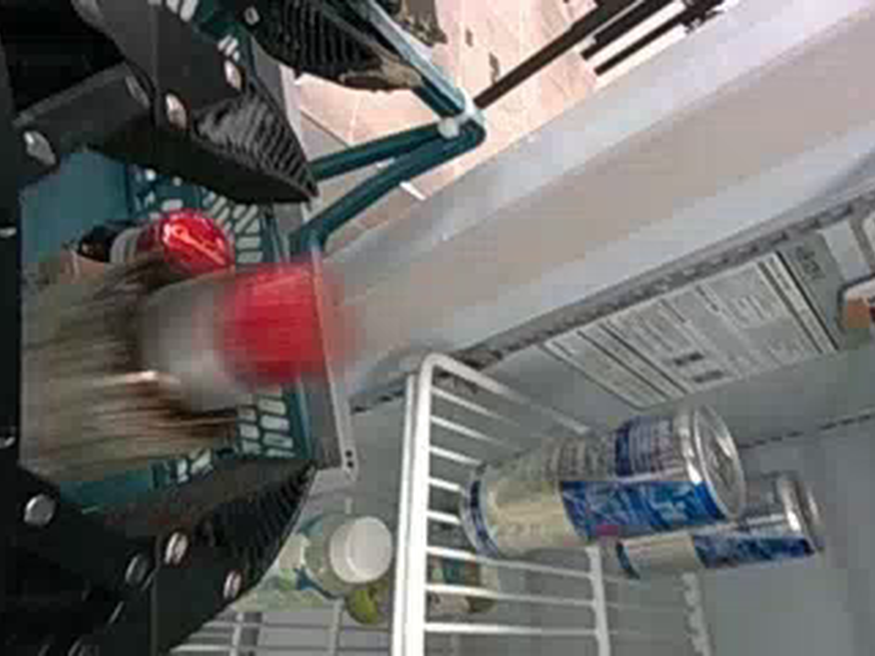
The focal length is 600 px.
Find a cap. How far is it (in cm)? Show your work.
Position in the image: (362, 539)
Edges: (360, 517), (360, 583)
Span in the image = 583 - 517 = 66 px
Actual span: about 4.0 cm
Depth = focal length * actual span / span in the image = 600 * 4.0 / 66 = 36.4 cm
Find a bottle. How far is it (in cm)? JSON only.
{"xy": [332, 558], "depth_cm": 37.0}
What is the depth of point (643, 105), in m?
0.23
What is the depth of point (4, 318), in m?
0.08
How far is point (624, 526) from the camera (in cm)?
26.2
